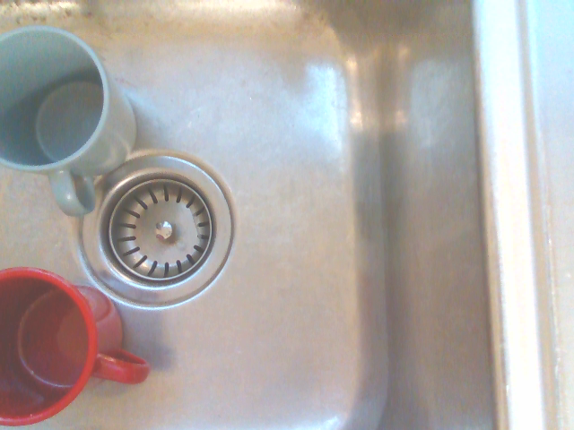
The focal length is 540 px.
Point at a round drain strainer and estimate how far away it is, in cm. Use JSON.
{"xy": [160, 223], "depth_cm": 41.6}
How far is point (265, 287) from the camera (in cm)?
40.4
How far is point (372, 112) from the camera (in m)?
0.400
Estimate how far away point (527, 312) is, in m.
0.203
